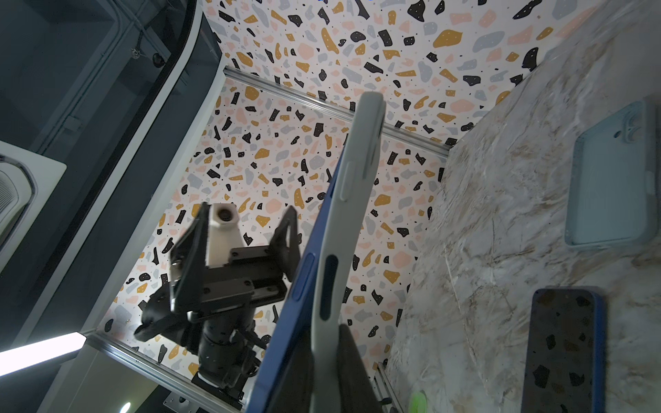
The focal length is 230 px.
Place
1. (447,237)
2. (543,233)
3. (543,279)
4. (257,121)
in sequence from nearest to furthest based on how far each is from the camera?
(543,279) → (543,233) → (447,237) → (257,121)

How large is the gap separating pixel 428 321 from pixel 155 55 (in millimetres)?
2691

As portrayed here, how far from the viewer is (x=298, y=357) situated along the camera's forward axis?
75 mm

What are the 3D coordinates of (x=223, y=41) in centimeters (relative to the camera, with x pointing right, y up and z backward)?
(-37.6, 55.8, -84.9)

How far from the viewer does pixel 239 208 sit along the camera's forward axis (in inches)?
35.02

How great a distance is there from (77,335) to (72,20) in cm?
234.8

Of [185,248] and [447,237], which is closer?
[185,248]

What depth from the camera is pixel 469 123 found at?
0.721 metres

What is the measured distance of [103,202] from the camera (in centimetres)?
172.2

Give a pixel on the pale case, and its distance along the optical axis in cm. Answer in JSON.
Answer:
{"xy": [343, 214], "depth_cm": 8.6}

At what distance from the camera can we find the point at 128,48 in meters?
1.932

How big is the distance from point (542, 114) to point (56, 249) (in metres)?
2.590

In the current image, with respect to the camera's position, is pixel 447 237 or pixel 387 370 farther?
pixel 387 370

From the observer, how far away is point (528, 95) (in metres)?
0.463

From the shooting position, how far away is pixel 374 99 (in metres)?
0.090

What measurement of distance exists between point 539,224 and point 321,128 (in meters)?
0.750

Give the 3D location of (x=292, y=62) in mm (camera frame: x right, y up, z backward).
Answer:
(-113, 458, -797)

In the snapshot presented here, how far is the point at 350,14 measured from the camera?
22.62 inches
